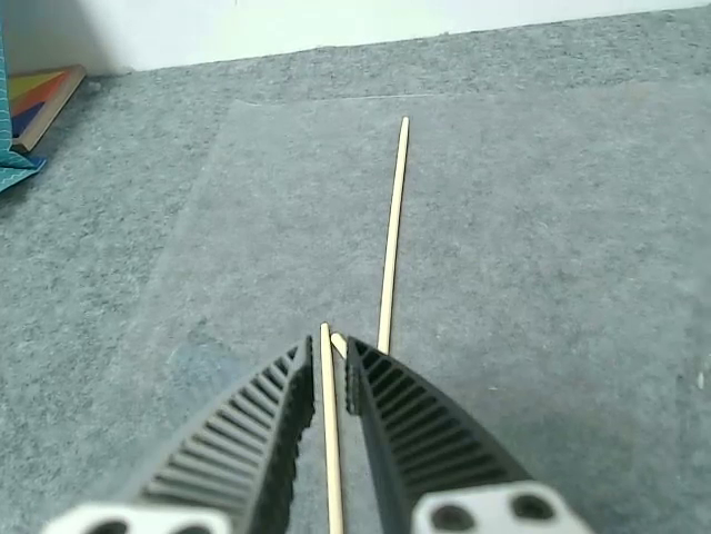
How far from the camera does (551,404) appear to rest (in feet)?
0.742

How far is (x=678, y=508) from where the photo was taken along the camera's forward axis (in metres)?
0.194

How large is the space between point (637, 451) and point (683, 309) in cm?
7.9

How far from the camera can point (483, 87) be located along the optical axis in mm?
378

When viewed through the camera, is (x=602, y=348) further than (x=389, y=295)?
No

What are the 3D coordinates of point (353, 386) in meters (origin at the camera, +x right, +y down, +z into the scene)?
(0.000, 0.028, 0.120)

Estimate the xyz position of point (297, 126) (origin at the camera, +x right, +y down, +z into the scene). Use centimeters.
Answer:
(-4.3, -10.8, 38.2)

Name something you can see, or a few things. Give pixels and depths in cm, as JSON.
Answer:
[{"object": "chopstick", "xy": [331, 444], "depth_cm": 23.0}]

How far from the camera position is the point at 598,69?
1.216ft

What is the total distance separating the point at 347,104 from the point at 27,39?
12.30 inches

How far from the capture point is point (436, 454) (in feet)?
0.291

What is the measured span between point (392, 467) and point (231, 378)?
0.186m

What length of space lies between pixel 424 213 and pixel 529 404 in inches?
5.13

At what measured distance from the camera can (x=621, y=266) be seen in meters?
0.265

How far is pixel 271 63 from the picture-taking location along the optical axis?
44.5 centimetres

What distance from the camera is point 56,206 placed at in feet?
1.203

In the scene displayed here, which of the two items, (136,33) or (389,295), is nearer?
(389,295)

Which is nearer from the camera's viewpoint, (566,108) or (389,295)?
(389,295)
